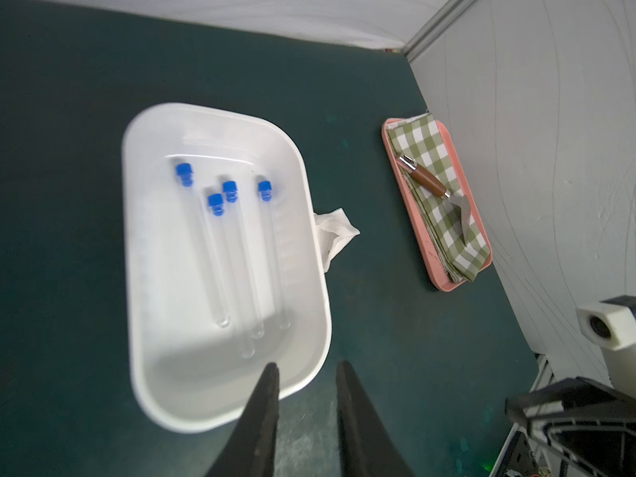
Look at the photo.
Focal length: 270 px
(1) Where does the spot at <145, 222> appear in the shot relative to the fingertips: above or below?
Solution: Above.
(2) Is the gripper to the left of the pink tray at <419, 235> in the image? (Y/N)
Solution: Y.
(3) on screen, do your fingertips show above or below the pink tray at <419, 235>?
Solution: Below.
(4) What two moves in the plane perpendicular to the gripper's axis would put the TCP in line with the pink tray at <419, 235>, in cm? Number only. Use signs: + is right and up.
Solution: (18.8, -12.2)
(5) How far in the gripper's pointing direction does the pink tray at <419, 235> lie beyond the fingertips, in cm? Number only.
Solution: 33.5
